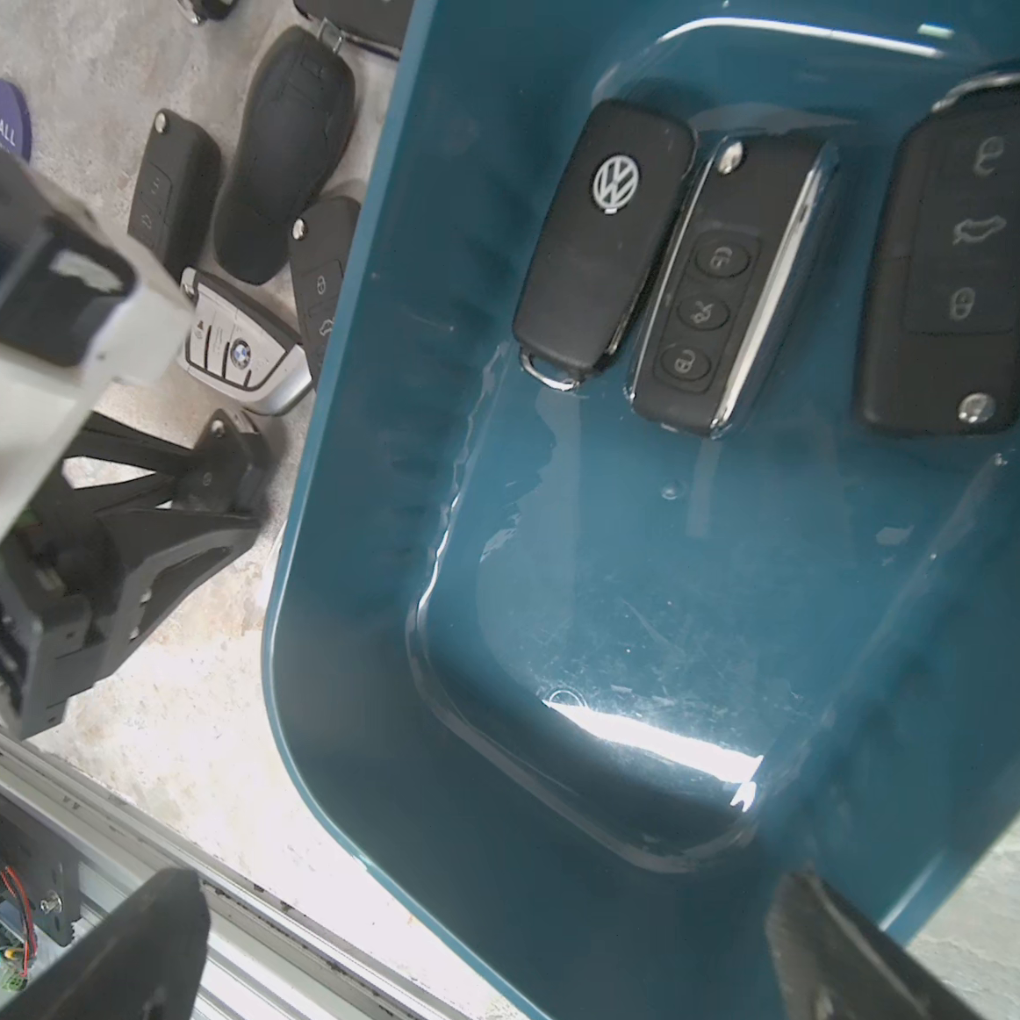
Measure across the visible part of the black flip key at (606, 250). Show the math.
True size: about 3.4 cm
Opposite edges: (543, 226), (651, 268)
Apparent size = sqrt((651 - 543)^2 + (268 - 226)^2) = 116 px
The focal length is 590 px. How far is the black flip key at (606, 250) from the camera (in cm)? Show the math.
Depth = focal length * true size / apparent size = 590 * 3.4 / 116 = 17.3 cm
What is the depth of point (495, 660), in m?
0.220
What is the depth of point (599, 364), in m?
0.174
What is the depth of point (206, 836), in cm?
32.7
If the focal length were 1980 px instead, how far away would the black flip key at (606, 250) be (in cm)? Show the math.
Depth = focal length * true size / apparent size = 1980 * 3.4 / 116 = 58.0 cm
